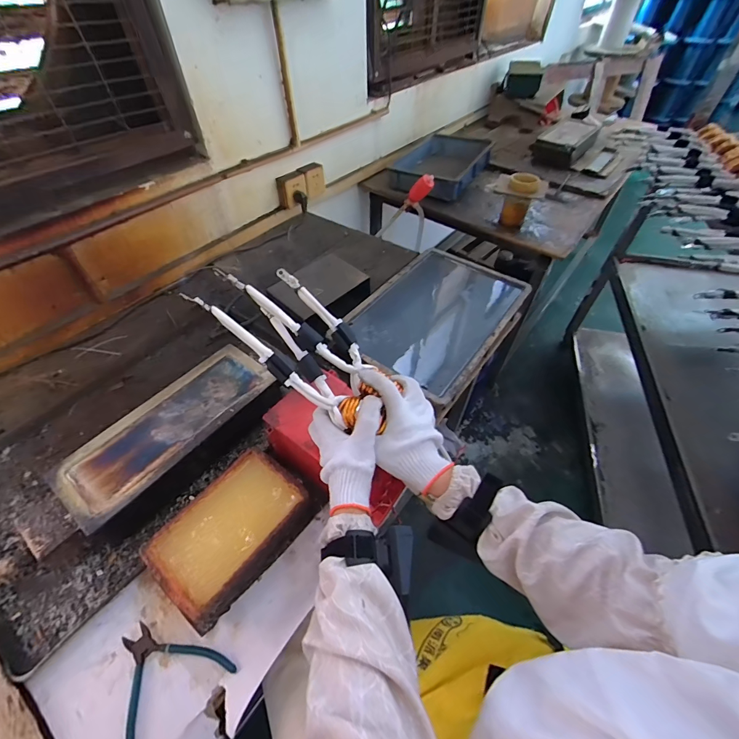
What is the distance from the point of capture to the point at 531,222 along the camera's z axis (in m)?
1.30

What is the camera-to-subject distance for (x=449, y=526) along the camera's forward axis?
42.8 centimetres

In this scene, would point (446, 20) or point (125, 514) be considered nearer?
point (125, 514)

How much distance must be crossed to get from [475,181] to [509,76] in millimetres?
940

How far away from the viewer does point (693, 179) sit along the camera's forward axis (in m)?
0.89

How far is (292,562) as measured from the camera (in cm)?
52.7

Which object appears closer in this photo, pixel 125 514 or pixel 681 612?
pixel 681 612

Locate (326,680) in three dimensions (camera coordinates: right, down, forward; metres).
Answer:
(-0.034, 0.247, 0.280)

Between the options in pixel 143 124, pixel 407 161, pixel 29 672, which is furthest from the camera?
pixel 407 161

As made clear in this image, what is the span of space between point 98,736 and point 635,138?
1887mm

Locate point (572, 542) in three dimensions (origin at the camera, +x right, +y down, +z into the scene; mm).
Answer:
(198, 169, 345)

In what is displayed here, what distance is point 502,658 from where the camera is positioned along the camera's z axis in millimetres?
418

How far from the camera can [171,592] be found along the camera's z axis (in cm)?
44.8

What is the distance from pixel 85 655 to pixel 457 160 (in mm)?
1975

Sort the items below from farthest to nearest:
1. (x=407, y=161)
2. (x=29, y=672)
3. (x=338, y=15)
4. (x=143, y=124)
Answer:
(x=407, y=161)
(x=338, y=15)
(x=143, y=124)
(x=29, y=672)

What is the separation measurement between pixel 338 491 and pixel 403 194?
1292mm

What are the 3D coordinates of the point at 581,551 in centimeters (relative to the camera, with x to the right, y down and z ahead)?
(20.2, 17.3, 33.6)

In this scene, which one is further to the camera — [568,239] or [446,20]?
[446,20]

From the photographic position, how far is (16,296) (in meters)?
0.76

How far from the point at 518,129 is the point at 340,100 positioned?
110.3cm

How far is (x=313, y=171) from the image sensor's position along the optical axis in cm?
117.6

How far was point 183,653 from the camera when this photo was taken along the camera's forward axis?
1.496 feet

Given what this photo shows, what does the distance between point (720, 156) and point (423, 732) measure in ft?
4.62
